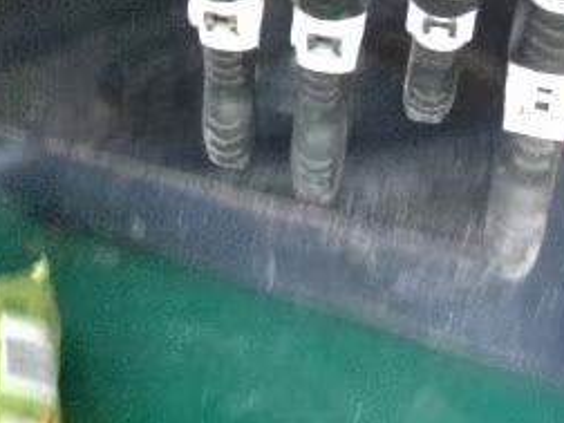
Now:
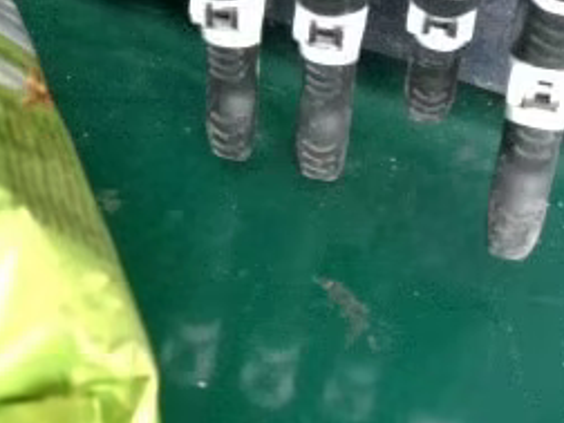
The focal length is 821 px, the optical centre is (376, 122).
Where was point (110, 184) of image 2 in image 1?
out of view
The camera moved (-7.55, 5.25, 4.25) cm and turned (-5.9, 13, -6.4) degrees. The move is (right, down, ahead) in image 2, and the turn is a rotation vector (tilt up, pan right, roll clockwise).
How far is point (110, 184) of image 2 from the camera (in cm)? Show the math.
In image 1: out of view, so can't triangulate
Depth by eye ≈ 17.5 cm
